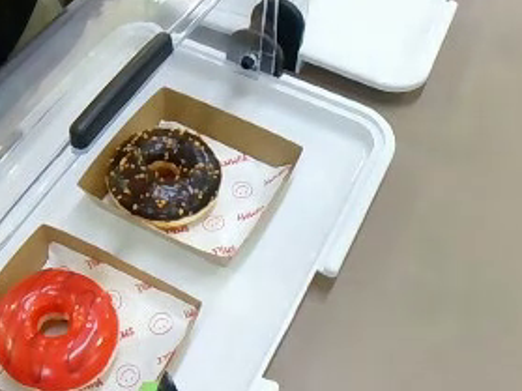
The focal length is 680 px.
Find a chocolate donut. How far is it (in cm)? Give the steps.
Position in the image: (163, 171)
Opposite edges: (116, 151), (213, 199)
Size in pixels = √((213 − 116)² + (199 − 151)²) = 108 px
True size ≈ 8.9 cm
Distance from the camera = focal length × true size ÷ size in pixels = 680 × 8.9 ÷ 108 = 56.0 cm
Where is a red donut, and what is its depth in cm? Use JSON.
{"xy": [64, 362], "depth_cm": 42.0}
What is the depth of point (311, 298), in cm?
52.2
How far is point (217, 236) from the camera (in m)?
0.532
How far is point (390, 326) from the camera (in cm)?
51.7
